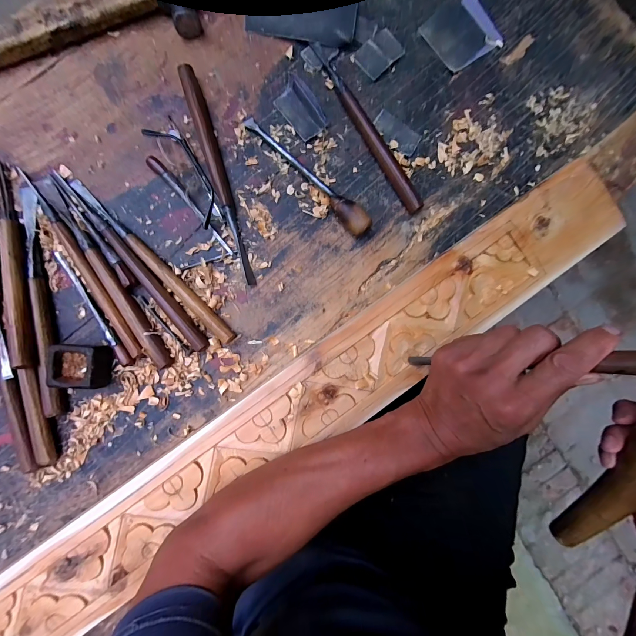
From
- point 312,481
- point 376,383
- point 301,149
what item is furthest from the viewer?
point 301,149

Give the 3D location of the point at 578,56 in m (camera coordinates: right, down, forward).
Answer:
(0.334, -0.337, 0.375)

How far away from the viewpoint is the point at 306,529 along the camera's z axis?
246mm

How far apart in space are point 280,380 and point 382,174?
0.271 m

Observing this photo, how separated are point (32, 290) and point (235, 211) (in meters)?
0.233

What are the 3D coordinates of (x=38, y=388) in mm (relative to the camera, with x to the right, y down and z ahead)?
(-300, 75, 312)

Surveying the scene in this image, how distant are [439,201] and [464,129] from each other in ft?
0.320

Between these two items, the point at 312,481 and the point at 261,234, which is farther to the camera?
the point at 261,234

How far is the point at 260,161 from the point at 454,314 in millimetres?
286

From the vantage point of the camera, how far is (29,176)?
32.6cm

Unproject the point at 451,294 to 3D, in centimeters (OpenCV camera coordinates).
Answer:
(14.8, -2.6, 32.2)

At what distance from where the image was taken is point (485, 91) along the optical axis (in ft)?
1.192

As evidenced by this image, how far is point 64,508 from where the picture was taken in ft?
1.059

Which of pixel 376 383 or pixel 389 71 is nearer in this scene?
pixel 376 383

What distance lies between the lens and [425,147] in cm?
35.6

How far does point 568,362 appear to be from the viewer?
0.655 feet

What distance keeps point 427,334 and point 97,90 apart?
1.520 feet

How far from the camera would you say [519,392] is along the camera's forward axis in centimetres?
20.9

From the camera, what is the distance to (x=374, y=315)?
31.6 cm

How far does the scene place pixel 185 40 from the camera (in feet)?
1.122

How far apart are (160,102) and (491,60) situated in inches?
16.08

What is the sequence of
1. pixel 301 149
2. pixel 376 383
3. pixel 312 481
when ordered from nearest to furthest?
pixel 312 481 < pixel 376 383 < pixel 301 149

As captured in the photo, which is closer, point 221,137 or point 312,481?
point 312,481
